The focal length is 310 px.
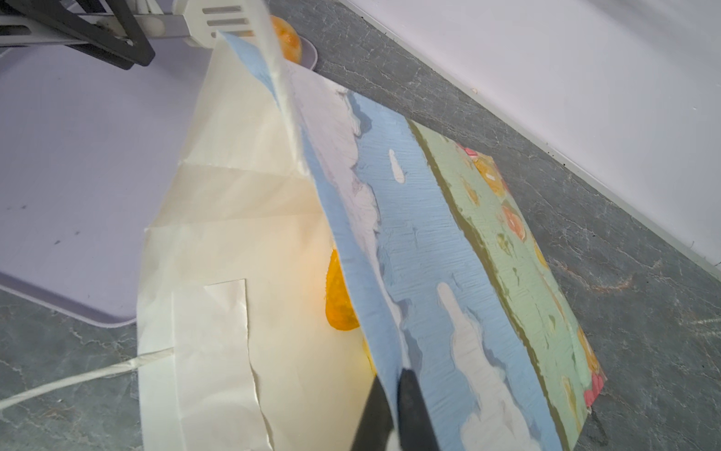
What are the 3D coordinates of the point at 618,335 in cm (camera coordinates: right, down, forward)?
(31.7, 12.6, 35.3)

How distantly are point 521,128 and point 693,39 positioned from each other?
20.5cm

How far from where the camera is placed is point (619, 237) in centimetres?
40.7

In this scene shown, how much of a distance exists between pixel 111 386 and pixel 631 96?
622mm

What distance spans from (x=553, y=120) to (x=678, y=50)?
0.151 m

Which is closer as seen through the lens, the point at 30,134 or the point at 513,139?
the point at 30,134

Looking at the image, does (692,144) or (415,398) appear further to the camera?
(692,144)

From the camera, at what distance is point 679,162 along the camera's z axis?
0.377 metres

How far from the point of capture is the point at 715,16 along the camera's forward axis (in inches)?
10.93

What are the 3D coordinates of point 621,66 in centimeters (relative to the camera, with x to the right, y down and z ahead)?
(33.0, -18.8, 35.0)

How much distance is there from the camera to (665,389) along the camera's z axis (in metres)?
0.337

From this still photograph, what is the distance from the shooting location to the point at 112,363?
0.279m

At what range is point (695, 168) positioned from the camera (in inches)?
14.60

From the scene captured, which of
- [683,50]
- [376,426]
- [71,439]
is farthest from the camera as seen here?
[683,50]

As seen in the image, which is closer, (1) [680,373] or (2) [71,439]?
(2) [71,439]

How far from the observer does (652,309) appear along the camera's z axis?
1.225 feet

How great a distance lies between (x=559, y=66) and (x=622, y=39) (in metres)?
0.072

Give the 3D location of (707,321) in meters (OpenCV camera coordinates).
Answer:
(0.475, 0.124, 0.379)

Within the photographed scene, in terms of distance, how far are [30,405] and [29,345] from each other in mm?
41

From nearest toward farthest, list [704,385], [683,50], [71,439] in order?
[71,439], [683,50], [704,385]

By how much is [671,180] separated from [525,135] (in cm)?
20.9

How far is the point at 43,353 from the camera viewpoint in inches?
10.85

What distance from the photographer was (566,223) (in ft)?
1.318
